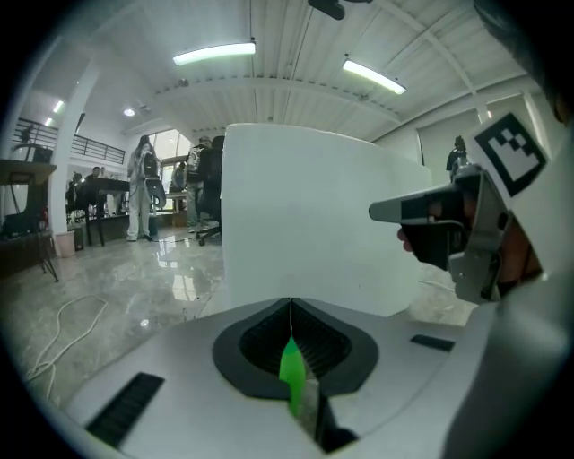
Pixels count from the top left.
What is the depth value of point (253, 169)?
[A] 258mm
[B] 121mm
A
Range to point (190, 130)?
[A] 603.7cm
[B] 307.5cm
B
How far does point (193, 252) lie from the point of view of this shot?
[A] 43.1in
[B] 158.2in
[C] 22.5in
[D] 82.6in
A
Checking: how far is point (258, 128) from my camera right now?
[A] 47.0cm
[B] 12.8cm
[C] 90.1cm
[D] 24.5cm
D
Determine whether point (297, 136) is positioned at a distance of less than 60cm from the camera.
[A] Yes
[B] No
A
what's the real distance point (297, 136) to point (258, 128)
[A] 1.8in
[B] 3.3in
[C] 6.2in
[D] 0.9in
B
